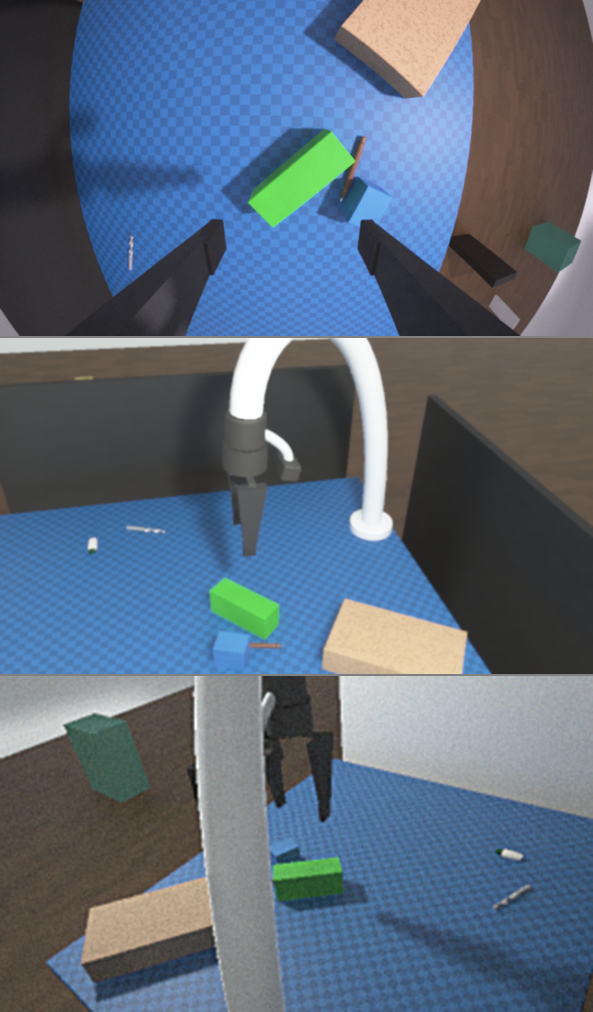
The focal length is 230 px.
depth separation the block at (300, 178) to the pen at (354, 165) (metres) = 0.041
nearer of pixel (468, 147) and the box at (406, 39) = box at (406, 39)
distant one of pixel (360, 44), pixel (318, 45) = pixel (318, 45)
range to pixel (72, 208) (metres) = 0.340
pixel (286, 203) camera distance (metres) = 0.238
